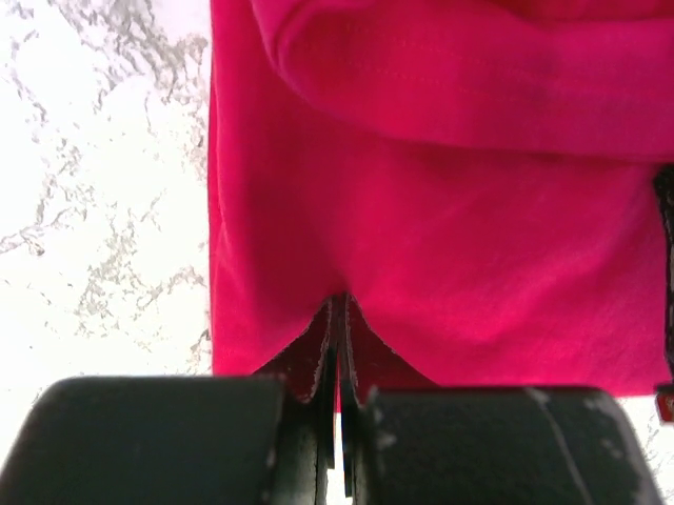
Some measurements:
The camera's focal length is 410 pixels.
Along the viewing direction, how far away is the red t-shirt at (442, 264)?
Approximately 15.2 cm.
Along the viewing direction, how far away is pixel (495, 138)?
Approximately 13.5 cm.
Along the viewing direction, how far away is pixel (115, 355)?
Approximately 16.0 cm.
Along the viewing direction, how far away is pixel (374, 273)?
Approximately 15.1 cm.
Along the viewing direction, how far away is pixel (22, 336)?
Approximately 15.1 cm.
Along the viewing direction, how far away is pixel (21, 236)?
Approximately 13.7 cm.
